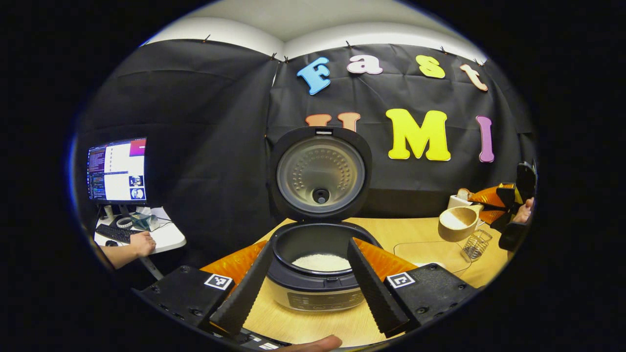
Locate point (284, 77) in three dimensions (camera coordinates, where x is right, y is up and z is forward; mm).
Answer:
(-192, 815, 893)

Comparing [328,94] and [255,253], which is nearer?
[255,253]

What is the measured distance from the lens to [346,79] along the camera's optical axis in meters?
0.722

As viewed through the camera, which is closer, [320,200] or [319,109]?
[320,200]

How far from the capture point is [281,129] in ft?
2.894

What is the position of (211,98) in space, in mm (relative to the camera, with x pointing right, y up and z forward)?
(-563, 501, 632)

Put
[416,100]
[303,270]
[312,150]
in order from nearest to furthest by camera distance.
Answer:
[303,270] → [312,150] → [416,100]

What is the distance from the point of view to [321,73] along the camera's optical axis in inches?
30.78

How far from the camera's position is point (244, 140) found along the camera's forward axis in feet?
2.750

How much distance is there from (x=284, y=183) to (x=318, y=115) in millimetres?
641

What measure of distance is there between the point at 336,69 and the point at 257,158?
0.816 meters

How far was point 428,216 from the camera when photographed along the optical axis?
2.021 feet

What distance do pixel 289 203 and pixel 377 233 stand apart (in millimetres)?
402

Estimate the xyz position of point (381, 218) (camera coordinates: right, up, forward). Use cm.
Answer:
(35.7, -24.0, 71.5)

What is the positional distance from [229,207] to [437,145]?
115.5 centimetres

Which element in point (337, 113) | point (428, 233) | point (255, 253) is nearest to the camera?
point (255, 253)

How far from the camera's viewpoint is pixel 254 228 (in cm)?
90.7

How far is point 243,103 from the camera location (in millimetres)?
792

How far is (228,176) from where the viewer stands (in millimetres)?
787

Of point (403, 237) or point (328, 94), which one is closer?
point (403, 237)

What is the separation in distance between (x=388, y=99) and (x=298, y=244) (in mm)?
803

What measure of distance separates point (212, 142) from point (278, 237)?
0.729 meters

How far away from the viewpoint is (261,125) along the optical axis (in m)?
0.903
